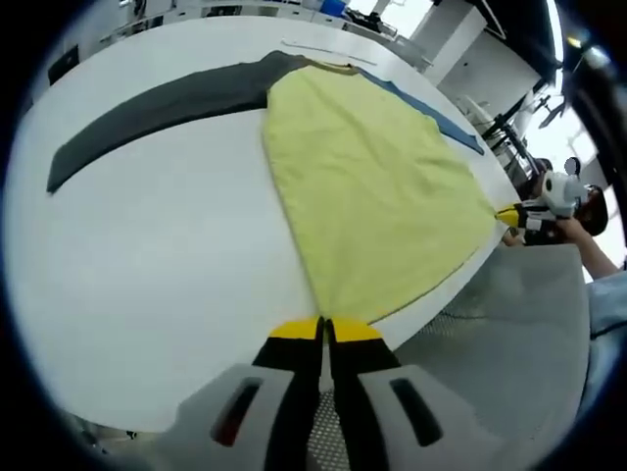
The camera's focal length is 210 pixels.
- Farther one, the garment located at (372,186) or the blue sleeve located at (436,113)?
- The blue sleeve is deeper.
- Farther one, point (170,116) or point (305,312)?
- Point (170,116) is deeper.
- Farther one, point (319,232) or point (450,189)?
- Point (450,189) is deeper.
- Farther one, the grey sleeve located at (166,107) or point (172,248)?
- The grey sleeve located at (166,107) is deeper.
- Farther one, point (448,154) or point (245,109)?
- Point (448,154) is deeper.
